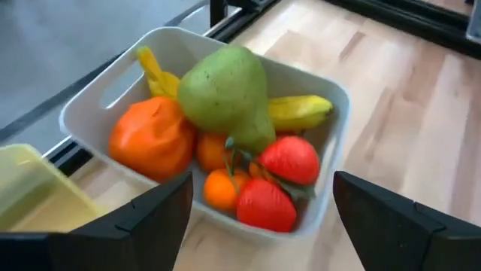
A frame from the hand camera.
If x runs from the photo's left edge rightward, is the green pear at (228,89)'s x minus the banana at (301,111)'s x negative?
yes

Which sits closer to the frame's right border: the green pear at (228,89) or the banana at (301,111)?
the banana

